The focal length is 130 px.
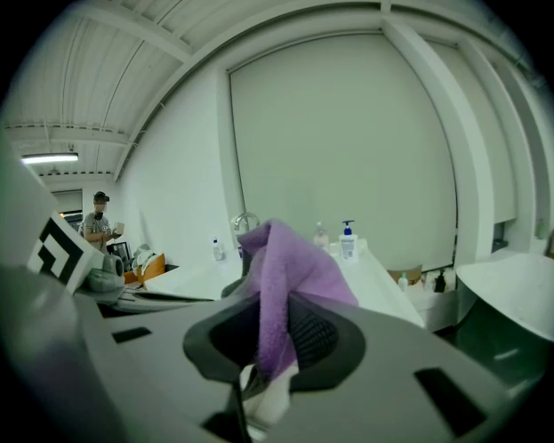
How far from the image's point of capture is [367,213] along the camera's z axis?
73.0 centimetres

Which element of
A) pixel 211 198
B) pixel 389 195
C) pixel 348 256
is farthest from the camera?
pixel 211 198

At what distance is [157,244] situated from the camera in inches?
52.36

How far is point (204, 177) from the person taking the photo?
2.910 ft

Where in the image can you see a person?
(101, 229)

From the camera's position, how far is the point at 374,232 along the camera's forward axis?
0.727 metres

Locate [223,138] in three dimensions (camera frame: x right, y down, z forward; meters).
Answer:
(-0.393, -0.613, 0.866)

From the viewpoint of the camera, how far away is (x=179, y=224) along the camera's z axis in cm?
106.8

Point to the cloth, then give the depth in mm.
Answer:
[282,284], 97 mm

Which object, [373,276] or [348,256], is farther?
[348,256]

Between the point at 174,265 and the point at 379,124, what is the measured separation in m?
2.134

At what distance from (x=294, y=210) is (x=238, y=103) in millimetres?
1041

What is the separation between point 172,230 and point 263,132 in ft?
3.947

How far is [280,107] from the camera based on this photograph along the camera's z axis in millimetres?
815

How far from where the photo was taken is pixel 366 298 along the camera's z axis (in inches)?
9.92

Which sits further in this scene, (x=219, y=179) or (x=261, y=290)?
(x=219, y=179)

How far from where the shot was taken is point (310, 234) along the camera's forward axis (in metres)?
0.864

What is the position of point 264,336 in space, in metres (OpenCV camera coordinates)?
(-0.010, 0.087, 0.083)

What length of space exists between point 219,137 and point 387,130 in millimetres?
1128
